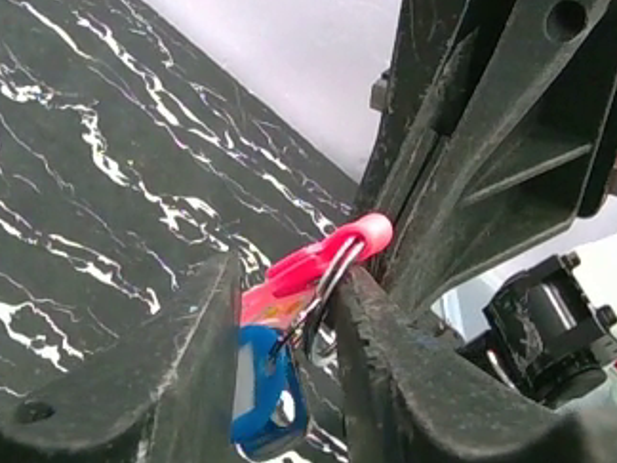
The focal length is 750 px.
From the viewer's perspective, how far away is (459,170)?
0.159m

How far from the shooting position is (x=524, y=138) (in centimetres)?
18.7

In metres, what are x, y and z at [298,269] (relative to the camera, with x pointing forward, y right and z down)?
(0.139, -0.002, 0.007)

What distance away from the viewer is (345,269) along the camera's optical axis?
13.7 centimetres

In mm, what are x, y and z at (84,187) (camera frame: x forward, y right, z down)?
(439, -132, -26)

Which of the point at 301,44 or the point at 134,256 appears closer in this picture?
the point at 134,256

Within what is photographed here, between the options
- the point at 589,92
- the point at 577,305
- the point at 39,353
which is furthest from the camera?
the point at 577,305

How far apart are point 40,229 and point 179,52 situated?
29.9 centimetres

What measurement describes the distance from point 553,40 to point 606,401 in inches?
32.49

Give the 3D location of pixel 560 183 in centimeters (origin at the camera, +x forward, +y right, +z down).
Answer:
(19.9, 6.7, -1.3)

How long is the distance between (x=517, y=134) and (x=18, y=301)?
25.9 centimetres

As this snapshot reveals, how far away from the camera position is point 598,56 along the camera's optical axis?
17.7 centimetres

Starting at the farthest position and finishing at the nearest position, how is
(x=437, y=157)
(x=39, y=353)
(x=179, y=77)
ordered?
(x=179, y=77) > (x=39, y=353) > (x=437, y=157)

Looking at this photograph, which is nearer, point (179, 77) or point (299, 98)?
point (179, 77)

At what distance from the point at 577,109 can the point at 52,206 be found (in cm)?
30.6

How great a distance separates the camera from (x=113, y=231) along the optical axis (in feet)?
1.428

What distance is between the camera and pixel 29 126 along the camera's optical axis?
1.433ft

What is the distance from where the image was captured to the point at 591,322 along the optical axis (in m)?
0.502

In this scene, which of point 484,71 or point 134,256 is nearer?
point 484,71

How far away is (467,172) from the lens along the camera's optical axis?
160mm

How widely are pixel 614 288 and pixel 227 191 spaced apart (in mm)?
279

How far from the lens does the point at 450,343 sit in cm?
66.2

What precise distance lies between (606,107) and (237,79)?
54.9cm
